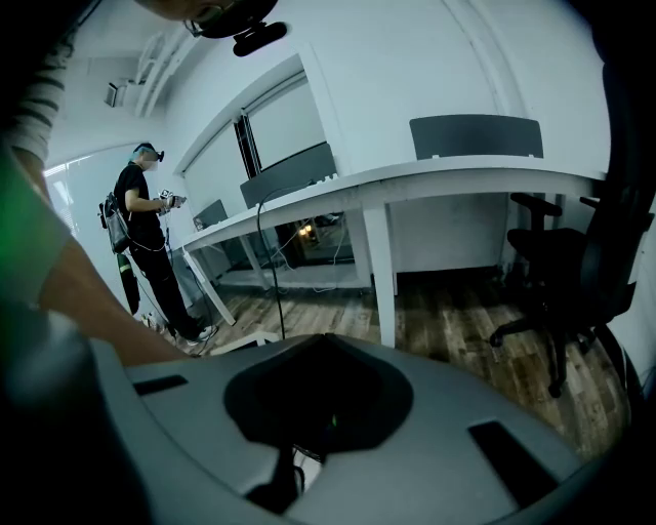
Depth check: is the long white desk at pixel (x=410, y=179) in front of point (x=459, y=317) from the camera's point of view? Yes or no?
Yes
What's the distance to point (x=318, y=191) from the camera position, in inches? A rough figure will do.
Approx. 13 in
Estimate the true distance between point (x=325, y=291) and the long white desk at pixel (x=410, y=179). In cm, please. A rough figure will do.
Approx. 109 cm
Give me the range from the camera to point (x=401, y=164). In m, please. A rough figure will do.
Approx. 0.24 m
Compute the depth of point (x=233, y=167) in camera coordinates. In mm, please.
Approx. 1273 mm
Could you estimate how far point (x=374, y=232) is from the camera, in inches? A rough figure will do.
Approx. 14 in
